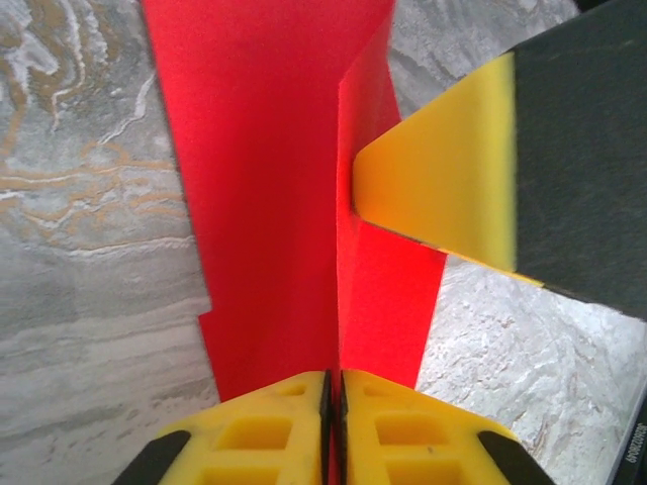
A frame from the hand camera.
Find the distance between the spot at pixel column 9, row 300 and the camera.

Roughly 7.7 centimetres.

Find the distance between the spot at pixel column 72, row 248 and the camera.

Roughly 8.5 centimetres.

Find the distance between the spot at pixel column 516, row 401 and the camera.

Roughly 19.7 centimetres.

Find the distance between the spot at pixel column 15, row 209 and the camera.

Roughly 7.9 centimetres.

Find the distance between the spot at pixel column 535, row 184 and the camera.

Roughly 6.3 centimetres.

